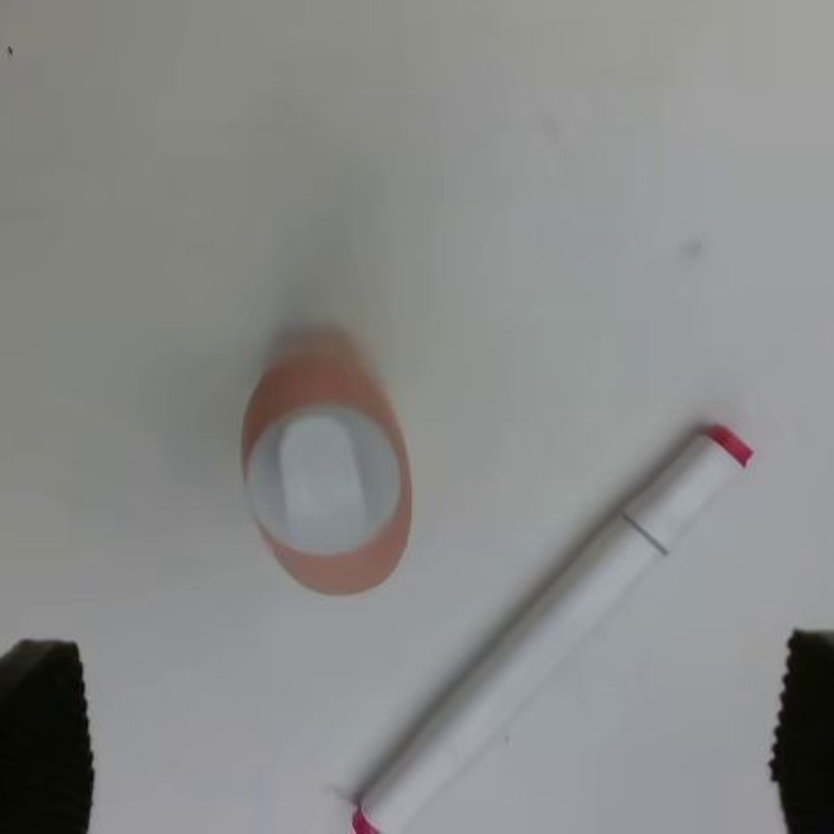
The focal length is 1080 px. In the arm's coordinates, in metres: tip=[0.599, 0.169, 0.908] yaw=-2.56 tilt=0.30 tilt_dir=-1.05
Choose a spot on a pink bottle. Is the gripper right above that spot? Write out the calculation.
Pink bottle: at (328, 462)
Spot straight below the gripper: (396, 459)
Gap right in the image ≈ -0.012 m
Gap up in the image ≈ 0.016 m
Image right, in the arm's axes = (cos(yaw), sin(yaw)) = (cos(-2.56), sin(-2.56)) = (-0.836, -0.549)
Image up, in the arm's axes = (-sin(yaw), cos(yaw)) = (0.549, -0.836)
Move = gap right × image right + gap up × image up = -0.012 × (-0.836, -0.549) + 0.016 × (0.549, -0.836) = (0.019, -0.007) m
Target = tip + move = (0.599, 0.169) + (0.019, -0.007) = (0.618, 0.162) m
Distance to move = √(0.019² + (-0.007)²) = 0.02025 m
Lined up (within 0.02 m)? 0.02025 ≥ 0.02, so no
